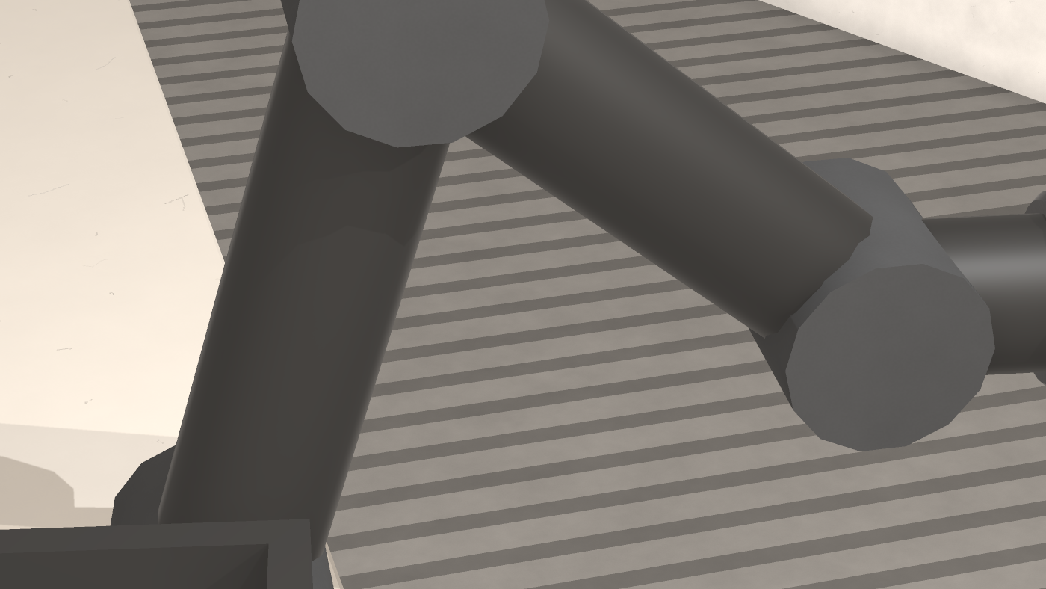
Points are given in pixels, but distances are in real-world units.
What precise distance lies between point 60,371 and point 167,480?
1.114ft

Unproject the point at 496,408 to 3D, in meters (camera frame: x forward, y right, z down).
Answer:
(2.231, -0.025, 0.108)

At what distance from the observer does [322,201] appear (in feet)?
2.41

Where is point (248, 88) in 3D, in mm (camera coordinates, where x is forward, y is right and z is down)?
(2852, -333, -250)

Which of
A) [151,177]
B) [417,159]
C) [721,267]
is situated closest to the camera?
[417,159]

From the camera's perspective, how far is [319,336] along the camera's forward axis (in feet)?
2.48

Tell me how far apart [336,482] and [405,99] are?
0.510ft

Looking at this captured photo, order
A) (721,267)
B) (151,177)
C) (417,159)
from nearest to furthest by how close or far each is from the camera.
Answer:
(417,159)
(721,267)
(151,177)

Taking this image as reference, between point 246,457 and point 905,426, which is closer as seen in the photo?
point 246,457

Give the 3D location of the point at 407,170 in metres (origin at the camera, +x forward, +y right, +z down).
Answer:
(0.737, -0.036, -0.039)

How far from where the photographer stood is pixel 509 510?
2.09 metres

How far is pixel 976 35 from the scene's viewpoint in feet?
9.40

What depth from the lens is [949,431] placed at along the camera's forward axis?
220.0cm

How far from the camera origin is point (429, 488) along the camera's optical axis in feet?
6.94

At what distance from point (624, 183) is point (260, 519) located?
6.53 inches

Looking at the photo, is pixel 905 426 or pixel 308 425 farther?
pixel 905 426

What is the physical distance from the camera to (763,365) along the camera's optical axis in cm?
230.1

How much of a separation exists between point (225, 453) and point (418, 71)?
6.17 inches

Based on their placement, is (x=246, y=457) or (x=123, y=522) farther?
(x=123, y=522)

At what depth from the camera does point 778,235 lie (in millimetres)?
799

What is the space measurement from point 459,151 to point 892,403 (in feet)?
6.21

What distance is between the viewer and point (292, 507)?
0.79m

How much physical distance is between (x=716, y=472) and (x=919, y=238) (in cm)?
131.9
